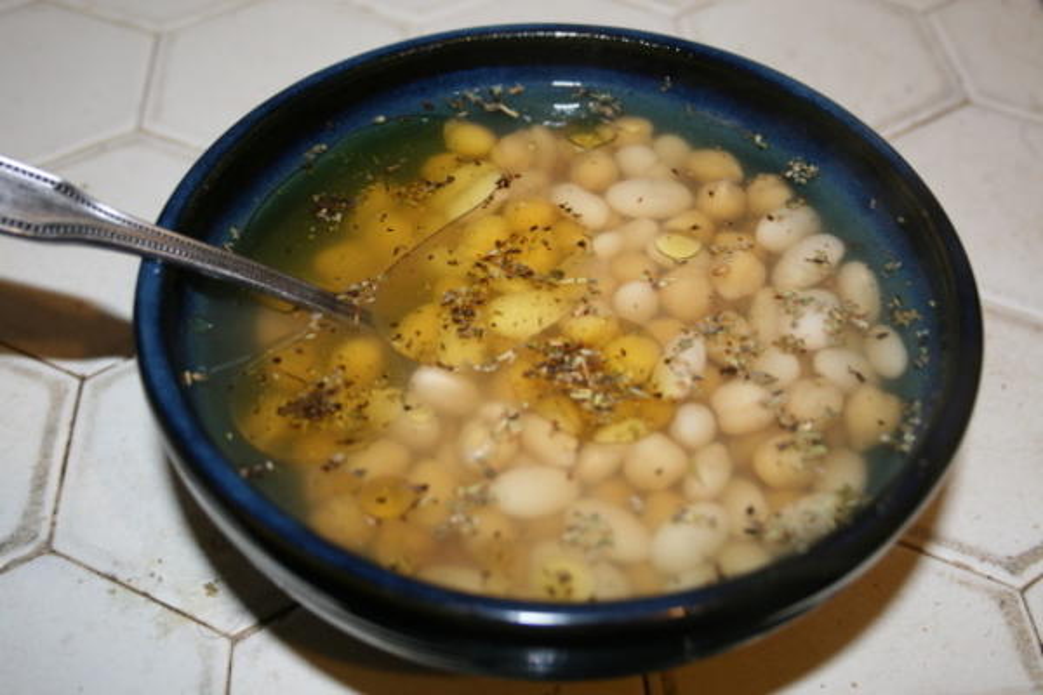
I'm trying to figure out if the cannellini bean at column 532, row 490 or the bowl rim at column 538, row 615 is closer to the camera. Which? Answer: bowl rim
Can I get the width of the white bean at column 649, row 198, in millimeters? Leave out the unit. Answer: 8
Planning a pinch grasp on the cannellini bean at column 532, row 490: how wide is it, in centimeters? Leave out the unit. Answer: 0.9
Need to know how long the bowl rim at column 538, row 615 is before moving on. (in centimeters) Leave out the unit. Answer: 13.9
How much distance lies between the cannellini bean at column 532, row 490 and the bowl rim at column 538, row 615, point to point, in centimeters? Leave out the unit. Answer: 4.7
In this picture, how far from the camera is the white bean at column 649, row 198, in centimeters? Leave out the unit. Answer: 32.6
